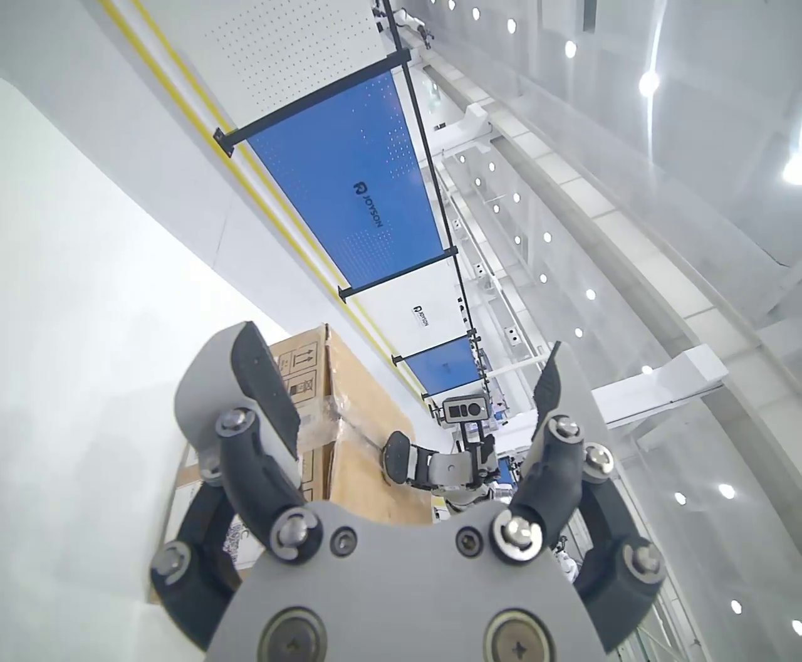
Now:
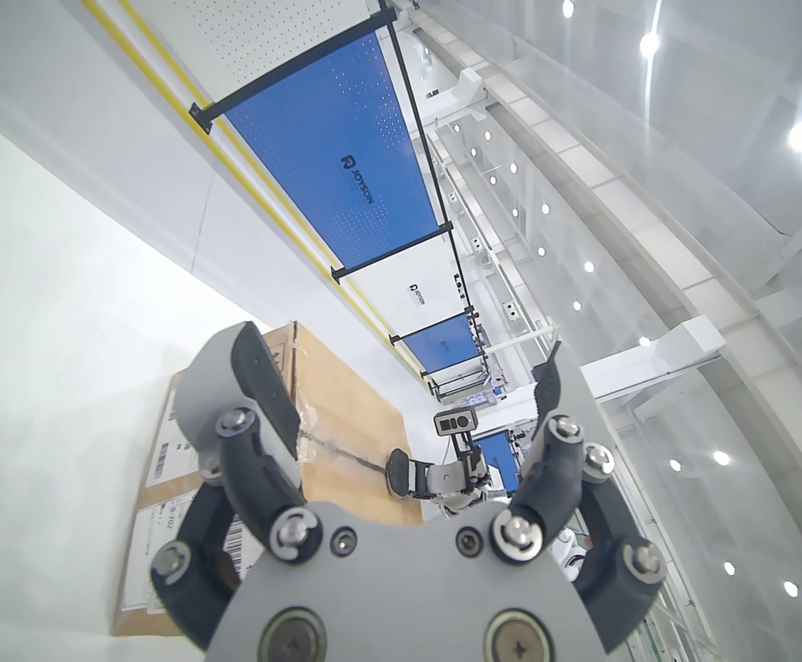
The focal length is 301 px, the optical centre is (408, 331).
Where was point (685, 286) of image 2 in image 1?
[686, 315]
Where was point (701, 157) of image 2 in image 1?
[700, 190]
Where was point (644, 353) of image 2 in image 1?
[647, 381]
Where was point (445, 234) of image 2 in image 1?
[449, 259]
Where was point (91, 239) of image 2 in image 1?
[147, 243]
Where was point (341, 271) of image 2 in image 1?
[348, 290]
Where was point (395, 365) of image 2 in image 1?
[397, 385]
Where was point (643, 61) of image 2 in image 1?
[642, 100]
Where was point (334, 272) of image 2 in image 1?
[341, 291]
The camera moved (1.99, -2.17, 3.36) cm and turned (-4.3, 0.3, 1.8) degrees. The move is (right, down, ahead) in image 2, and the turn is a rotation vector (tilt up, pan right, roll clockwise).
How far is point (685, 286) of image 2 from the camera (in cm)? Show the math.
In image 1: (686, 315)
Lens distortion: too large to triangulate
Depth ≈ 603.2 cm
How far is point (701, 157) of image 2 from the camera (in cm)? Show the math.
In image 1: (700, 190)
Lens distortion: too large to triangulate
Depth ≈ 578.8 cm
